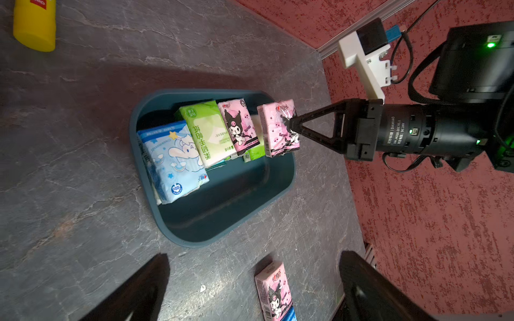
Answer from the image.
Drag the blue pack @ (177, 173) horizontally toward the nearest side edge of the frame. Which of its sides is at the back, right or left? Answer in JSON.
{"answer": "right"}
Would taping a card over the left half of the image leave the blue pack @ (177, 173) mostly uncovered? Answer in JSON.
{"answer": "no"}
